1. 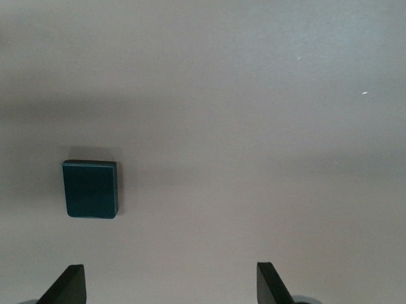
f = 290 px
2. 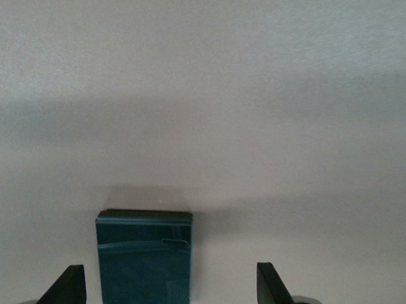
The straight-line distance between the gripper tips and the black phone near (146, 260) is 5.6 centimeters.
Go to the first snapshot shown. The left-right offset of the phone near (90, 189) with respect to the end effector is 12.5 centimeters to the left.
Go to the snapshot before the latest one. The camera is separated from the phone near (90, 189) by 40.2 centimeters.
